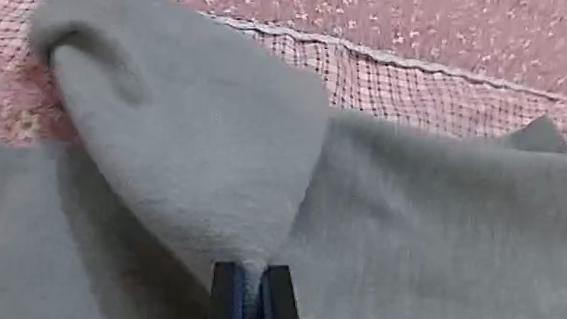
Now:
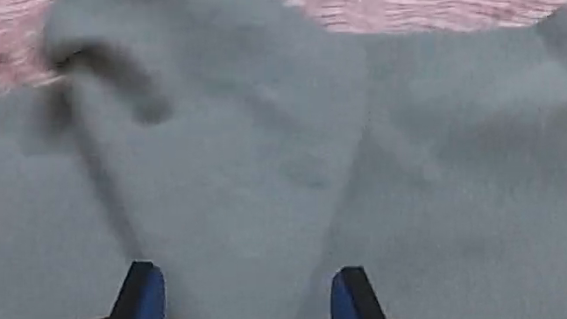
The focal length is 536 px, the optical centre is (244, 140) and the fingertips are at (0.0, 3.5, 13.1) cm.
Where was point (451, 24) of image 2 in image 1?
[427, 125]
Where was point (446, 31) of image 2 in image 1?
[421, 130]
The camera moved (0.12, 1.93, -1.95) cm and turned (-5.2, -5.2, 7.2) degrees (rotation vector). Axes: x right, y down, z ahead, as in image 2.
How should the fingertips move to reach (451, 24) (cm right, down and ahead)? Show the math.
In image 1: (427, 125)
Lens distortion: too large to triangulate
Depth ≈ 28.8 cm
Right of the camera ≈ 12.0 cm
Down from the camera ≈ -6.7 cm
Offset = (right, down, depth) - fingertips = (12.0, -6.7, 28.8) - (0.0, 3.5, 13.1) = (12.0, -10.2, 15.7) cm
If I closed now, would that point be between the fingertips? no
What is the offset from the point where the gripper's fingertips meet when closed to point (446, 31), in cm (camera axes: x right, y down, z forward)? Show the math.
In image 1: (421, 130)
Lens distortion: too large to triangulate
Depth ≈ 27.7 cm
Right of the camera ≈ 11.2 cm
Down from the camera ≈ -6.1 cm
Offset = (right, down, depth) - fingertips = (11.2, -6.1, 27.7) - (0.0, 3.5, 13.1) = (11.2, -9.6, 14.6) cm
If I closed now, would that point be between the fingertips? no
